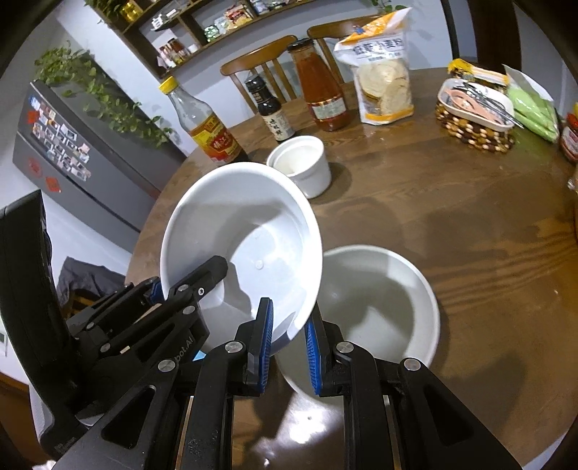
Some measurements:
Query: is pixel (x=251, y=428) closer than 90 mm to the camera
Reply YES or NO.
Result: NO.
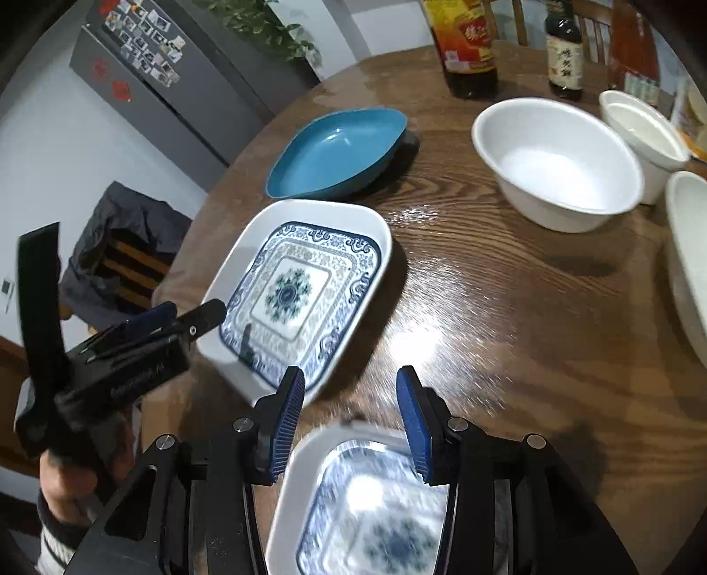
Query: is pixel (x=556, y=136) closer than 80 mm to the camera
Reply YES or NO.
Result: NO.
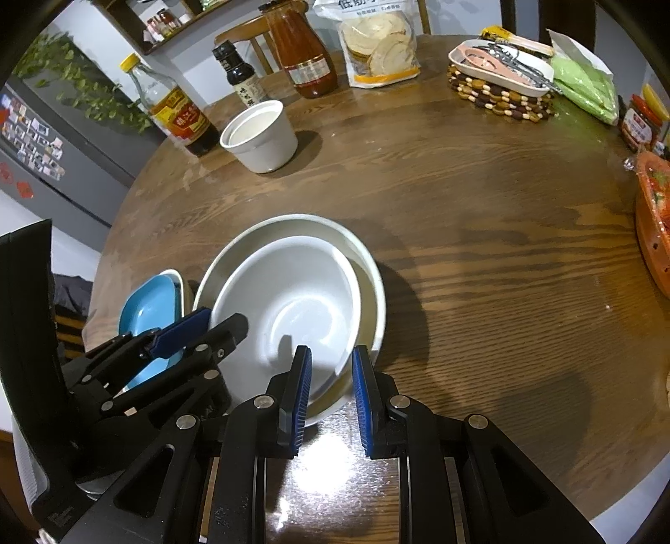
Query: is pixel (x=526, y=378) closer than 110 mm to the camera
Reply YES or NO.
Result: NO.
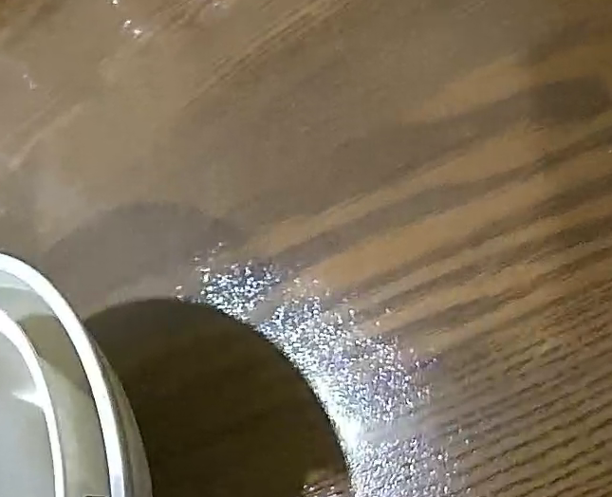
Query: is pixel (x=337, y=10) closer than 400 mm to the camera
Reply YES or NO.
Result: YES.
